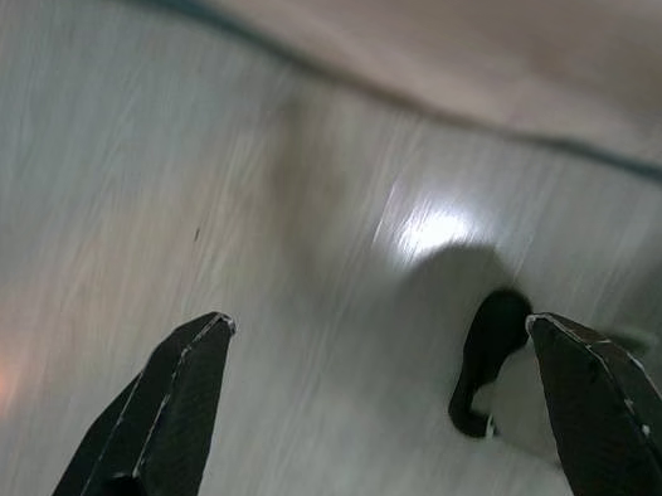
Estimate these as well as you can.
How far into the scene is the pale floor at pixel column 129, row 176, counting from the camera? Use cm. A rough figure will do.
72 centimeters

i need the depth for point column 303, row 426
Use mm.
696 millimeters

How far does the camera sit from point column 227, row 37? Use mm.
685 millimeters

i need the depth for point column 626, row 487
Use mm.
73 millimeters

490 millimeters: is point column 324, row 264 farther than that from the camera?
yes

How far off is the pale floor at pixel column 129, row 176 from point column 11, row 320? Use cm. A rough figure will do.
28 centimeters

